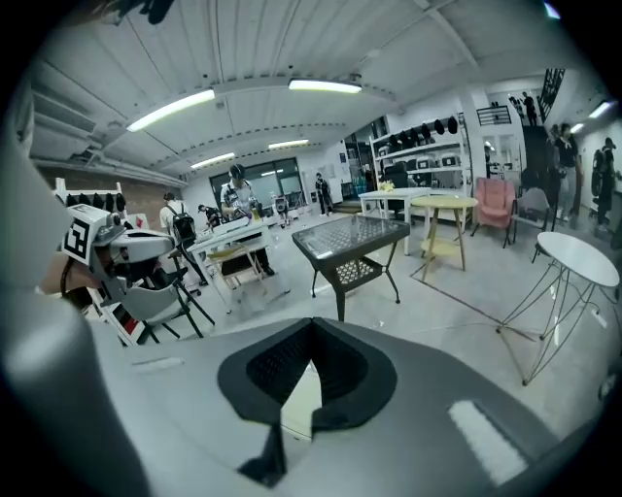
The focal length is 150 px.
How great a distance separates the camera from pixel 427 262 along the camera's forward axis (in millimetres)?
1121

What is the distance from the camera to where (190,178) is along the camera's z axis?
379.7 centimetres

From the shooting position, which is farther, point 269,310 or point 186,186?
point 186,186

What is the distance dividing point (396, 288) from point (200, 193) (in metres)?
5.756

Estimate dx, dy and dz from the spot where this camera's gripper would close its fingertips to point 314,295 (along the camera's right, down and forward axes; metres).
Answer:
(0.019, 0.423, 1.261)

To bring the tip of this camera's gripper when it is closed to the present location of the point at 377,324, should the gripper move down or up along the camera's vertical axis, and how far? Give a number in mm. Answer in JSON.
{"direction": "down", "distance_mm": 509}

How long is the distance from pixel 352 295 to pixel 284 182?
4.692m

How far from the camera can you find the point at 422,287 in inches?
43.43

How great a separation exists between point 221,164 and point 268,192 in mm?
1911

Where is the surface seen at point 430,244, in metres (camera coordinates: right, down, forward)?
(1.013, -0.017, 1.079)

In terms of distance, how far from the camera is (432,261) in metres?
1.366

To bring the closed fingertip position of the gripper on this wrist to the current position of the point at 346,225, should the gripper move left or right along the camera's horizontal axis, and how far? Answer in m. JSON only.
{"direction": "right", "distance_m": 0.252}

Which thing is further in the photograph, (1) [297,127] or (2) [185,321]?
(1) [297,127]

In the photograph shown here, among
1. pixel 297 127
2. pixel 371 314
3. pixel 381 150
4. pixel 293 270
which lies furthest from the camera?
pixel 297 127

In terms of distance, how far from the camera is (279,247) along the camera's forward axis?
3.023 metres

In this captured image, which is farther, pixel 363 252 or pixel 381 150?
pixel 381 150

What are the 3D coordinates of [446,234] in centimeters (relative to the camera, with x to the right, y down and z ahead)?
(204.1, -17.9, 179.1)

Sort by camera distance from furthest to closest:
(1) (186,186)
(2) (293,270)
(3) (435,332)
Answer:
(1) (186,186)
(2) (293,270)
(3) (435,332)

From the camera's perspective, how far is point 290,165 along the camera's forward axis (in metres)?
4.738

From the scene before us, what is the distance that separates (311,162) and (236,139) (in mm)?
2718

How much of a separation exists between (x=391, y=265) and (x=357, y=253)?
3.486ft

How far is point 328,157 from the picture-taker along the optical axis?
16.507 ft

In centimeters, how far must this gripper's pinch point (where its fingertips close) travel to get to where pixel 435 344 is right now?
108.0

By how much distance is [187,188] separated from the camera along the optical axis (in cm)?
385.0

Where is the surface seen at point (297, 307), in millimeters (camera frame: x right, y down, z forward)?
(-142, 567, 1297)

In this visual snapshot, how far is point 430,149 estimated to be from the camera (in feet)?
6.142

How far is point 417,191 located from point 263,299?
6.980ft
